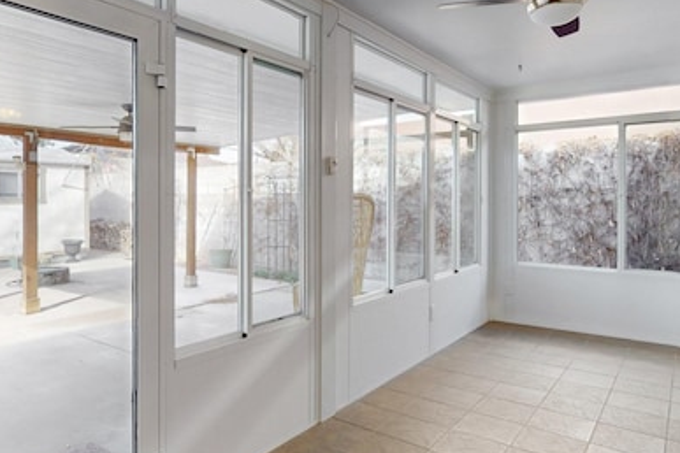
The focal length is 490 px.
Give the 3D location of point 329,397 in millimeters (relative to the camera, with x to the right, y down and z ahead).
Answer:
(-50, 1085, 3186)

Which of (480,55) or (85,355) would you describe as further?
(480,55)

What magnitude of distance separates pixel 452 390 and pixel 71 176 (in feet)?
9.28

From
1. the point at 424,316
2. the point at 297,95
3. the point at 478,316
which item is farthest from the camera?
the point at 478,316

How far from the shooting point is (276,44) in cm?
278

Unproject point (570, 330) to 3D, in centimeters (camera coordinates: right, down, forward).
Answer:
(242, 108, 495)

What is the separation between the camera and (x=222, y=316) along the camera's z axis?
8.46 ft

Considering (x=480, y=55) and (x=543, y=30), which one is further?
(x=480, y=55)

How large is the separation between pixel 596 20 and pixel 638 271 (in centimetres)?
258

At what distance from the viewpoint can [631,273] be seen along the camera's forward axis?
459 centimetres

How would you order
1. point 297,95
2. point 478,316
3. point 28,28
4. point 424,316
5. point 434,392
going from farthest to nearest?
point 478,316 → point 424,316 → point 434,392 → point 297,95 → point 28,28

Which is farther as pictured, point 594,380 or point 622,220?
point 622,220

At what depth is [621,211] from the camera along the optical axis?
4.63m

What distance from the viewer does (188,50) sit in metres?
2.34

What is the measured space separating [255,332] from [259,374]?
230 millimetres

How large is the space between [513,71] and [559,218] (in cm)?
164

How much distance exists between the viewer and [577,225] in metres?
4.91

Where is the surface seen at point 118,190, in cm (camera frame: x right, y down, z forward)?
(-92, -16, 213)

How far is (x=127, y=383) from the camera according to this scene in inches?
85.3

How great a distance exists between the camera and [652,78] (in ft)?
14.3

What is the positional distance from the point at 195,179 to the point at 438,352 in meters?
2.92

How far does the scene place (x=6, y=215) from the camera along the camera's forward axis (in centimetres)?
185

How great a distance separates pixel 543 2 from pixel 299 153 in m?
1.58
